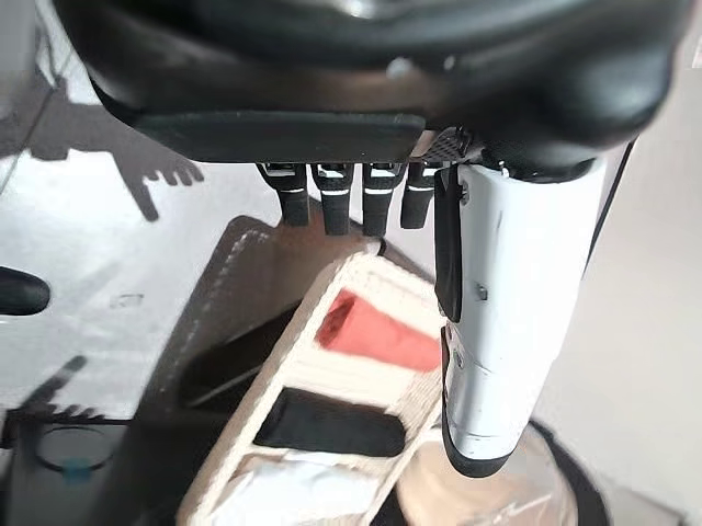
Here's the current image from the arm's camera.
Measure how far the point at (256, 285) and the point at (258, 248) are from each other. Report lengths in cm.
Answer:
about 8.3 cm
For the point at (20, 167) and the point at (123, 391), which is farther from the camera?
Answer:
the point at (123, 391)
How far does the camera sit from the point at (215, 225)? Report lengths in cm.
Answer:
about 69.9 cm
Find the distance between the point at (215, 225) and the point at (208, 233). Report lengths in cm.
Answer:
about 2.1 cm
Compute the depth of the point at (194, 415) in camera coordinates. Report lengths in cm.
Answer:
about 76.7 cm
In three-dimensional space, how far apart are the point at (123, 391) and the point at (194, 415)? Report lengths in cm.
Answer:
about 15.3 cm
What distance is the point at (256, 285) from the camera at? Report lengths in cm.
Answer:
about 77.3 cm
